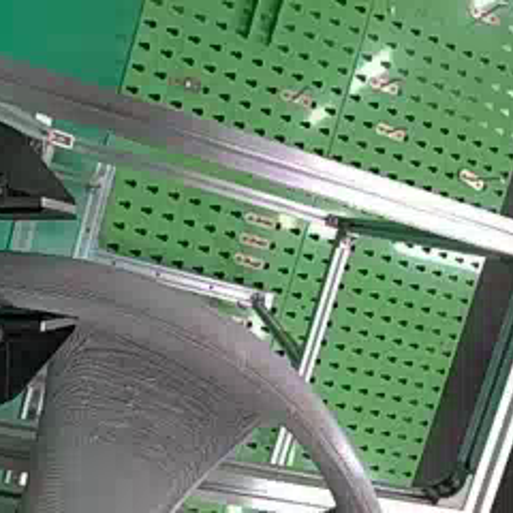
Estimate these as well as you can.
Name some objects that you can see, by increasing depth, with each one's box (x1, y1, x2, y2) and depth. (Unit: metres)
aluminum frame: [271, 233, 353, 466], 0.678 m
aluminum frame: [73, 162, 115, 259], 0.991 m

